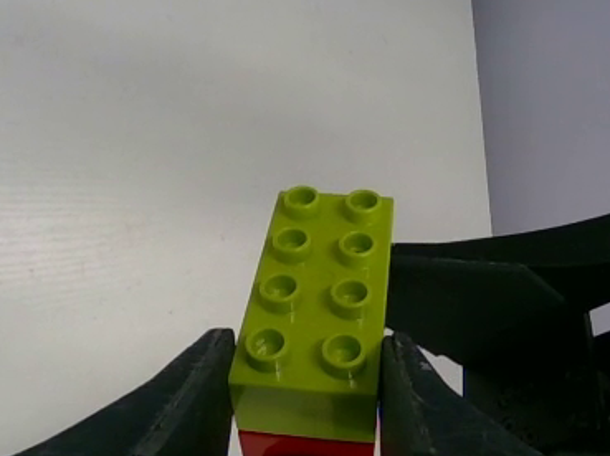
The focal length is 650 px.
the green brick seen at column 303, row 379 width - 3 centimeters.
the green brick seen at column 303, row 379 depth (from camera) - 13 centimeters.
